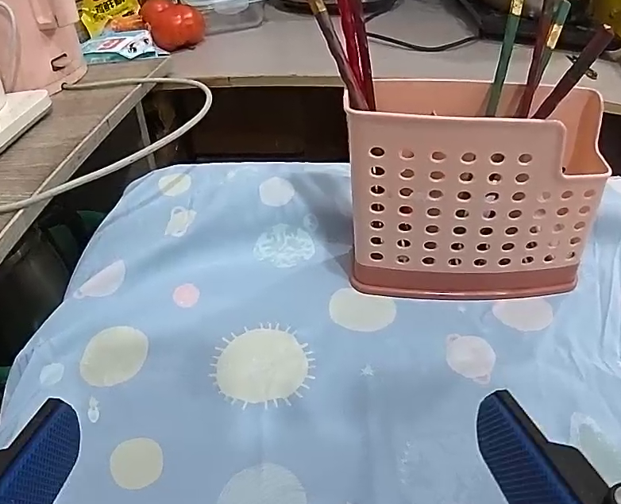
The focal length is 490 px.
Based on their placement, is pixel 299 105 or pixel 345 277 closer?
pixel 345 277

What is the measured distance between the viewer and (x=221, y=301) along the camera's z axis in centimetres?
36.5

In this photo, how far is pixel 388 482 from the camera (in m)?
0.25

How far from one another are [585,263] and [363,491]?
271 millimetres

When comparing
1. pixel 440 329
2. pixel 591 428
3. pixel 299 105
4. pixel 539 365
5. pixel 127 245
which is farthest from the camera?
pixel 299 105

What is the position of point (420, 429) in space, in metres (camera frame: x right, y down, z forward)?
(0.068, 0.107, 0.278)

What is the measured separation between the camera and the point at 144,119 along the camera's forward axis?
0.69 metres

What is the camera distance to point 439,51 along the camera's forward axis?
2.254 ft

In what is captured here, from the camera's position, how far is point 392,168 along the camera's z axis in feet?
1.00

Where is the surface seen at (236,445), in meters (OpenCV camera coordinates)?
(-0.043, 0.116, 0.275)

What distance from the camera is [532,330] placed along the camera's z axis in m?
0.33

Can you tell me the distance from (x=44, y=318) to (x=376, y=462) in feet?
1.66

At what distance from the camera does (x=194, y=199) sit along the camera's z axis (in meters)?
0.43

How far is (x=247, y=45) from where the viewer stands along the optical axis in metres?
0.73

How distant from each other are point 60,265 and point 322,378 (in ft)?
1.55

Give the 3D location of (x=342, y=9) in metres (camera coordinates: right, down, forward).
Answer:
(0.023, -0.160, 0.296)

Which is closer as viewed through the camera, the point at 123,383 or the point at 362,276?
the point at 123,383

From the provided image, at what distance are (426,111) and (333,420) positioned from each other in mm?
220

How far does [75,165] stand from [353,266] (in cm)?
29.4

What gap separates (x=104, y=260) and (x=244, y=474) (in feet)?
0.74

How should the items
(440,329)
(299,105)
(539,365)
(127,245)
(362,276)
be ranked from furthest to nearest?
(299,105) > (127,245) > (362,276) > (440,329) > (539,365)

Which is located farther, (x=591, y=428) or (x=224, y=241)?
(x=224, y=241)

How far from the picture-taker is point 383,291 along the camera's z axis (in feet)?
1.21
